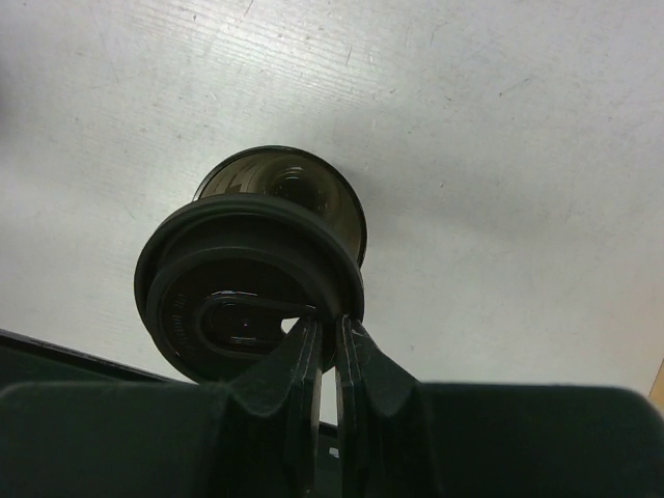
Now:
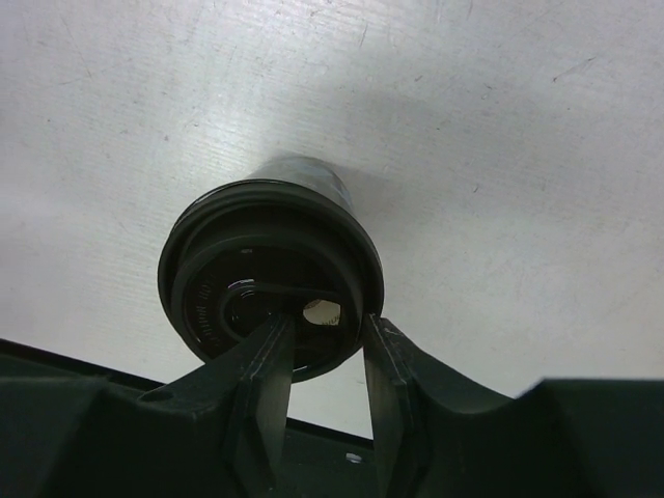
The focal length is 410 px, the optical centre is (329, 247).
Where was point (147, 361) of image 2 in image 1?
[143, 350]
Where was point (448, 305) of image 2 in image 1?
[422, 291]
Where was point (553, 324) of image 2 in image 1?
[514, 308]
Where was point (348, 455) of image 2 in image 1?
[330, 450]
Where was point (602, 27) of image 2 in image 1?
[533, 55]
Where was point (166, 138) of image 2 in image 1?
[179, 136]
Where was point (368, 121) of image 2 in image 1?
[352, 125]
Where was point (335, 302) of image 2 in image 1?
moved
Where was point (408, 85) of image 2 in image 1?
[384, 96]
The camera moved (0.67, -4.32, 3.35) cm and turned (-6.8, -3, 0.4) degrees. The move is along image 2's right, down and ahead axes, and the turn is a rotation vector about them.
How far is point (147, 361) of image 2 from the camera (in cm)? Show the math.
Same point in image 1: (143, 350)
Lens distortion: small
Corrected for the turn = (143, 350) rotated by (6.8, 3, -0.4) degrees = (173, 299)
Shift in y = 299 - 361 = -62 px
Pixels from centre = 299 - 247 = 52 px
Depth = (focal length × move down - pixels from centre × move ahead) / shift = (410 × (-4.32) - 52 × 3.35) / (-62) = (-1771.2 - 174.2) / (-62) = -1945.4 / (-62) = 31.4 cm
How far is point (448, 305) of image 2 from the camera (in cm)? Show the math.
Same point in image 1: (422, 291)
Lens distortion: small
Corrected for the turn = (422, 291) rotated by (6.8, 3, -0.4) degrees = (444, 242)
Shift in y = 242 - 305 = -63 px
Pixels from centre = 242 - 247 = -5 px
Depth = (focal length × move down - pixels from centre × move ahead) / shift = (410 × (-4.32) - (-5) × 3.35) / (-63) = (-1771.2 - (-16.75)) / (-63) = -1754.45 / (-63) = 27.8 cm
